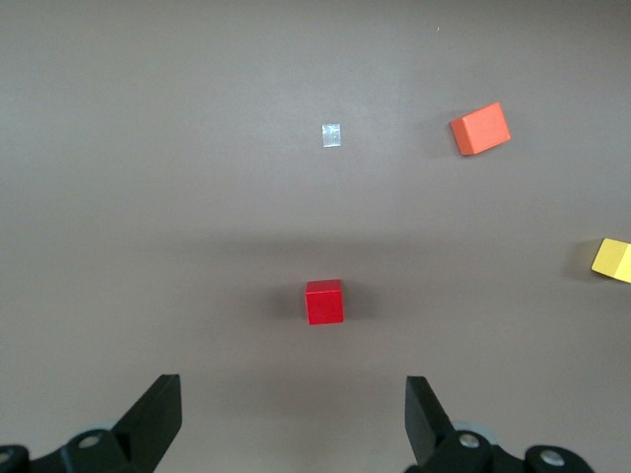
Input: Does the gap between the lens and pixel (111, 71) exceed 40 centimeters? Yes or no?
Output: yes
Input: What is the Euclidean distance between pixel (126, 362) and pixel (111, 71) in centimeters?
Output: around 42.8 centimeters
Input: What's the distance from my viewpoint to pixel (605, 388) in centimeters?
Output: around 58.8 centimeters
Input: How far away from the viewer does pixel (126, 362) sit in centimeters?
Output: around 59.3 centimeters
